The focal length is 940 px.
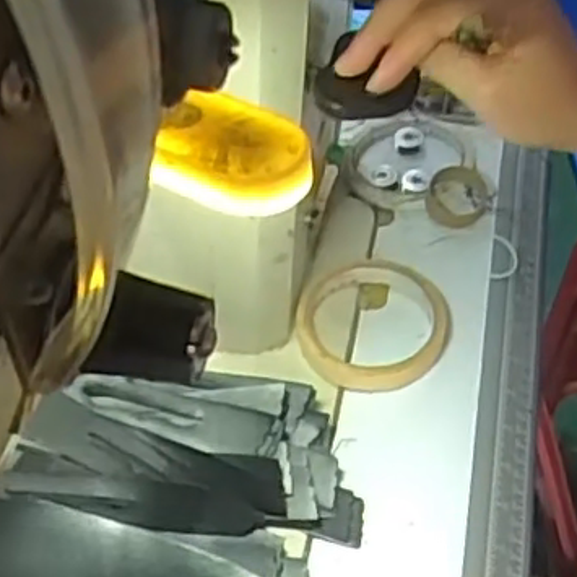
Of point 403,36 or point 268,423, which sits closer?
point 403,36

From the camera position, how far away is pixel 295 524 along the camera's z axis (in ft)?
1.567

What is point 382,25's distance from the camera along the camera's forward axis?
39.6 centimetres

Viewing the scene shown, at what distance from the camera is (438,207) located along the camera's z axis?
2.039ft

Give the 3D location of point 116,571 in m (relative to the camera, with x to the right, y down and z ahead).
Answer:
(-0.051, 0.084, 0.281)

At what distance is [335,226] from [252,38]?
0.252 metres

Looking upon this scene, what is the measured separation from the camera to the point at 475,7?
37.3 cm

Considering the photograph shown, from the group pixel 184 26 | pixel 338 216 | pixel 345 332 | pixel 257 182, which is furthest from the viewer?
pixel 338 216

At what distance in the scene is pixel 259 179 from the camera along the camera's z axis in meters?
0.245

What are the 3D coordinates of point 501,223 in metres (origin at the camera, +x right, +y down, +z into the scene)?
(0.141, -0.043, 0.613)

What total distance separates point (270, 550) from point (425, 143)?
1.053ft

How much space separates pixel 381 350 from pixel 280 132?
1.007 ft

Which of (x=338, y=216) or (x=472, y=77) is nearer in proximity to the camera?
(x=472, y=77)

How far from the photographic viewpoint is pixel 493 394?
533 millimetres

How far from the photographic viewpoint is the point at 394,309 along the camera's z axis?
0.577 m

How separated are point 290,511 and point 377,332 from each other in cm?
13.4

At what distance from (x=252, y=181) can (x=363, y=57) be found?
179 millimetres

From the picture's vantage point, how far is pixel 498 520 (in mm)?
486

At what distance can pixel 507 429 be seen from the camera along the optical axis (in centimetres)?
52.1

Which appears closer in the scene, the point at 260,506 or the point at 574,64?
the point at 574,64

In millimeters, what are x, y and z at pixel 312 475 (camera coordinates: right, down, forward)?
(13, 98, 490)

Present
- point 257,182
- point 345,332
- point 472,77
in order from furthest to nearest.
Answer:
point 345,332
point 472,77
point 257,182

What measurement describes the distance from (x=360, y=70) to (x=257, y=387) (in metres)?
0.173
